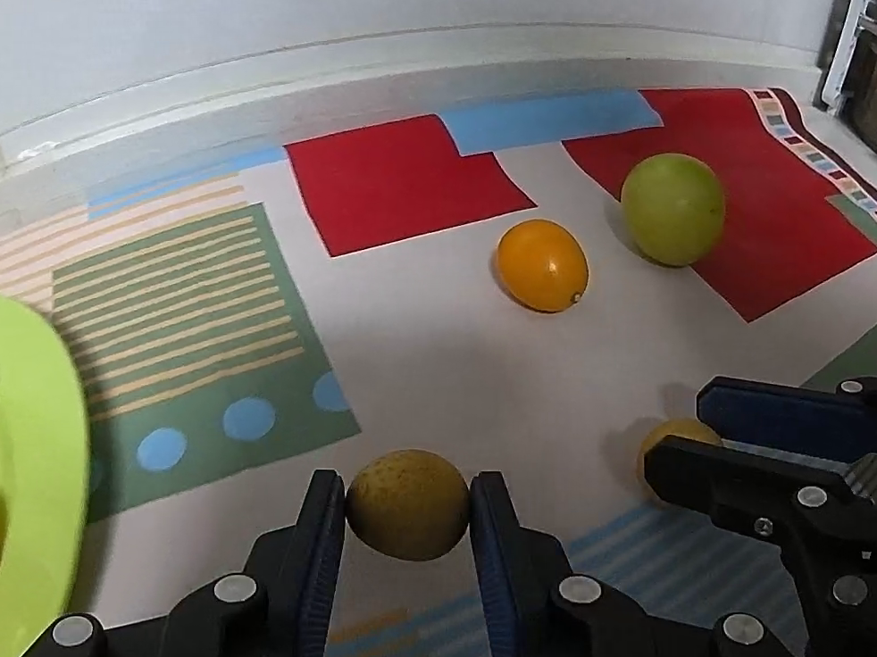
**Question:** Suppose the green apple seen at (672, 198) gets bumped rightward in the photo. Does that move it toward the centre?
**Answer:** no

**Question:** To tow the green plate seen at (28, 419) toward the nearer side edge of the picture, do you pull it left?
**Answer:** yes

**Question:** If a divider were set up midway between the orange seen at (538, 259) and the green apple, which compartment would the orange seen at (538, 259) end up in, from the camera's view: left or right?
**Answer:** left

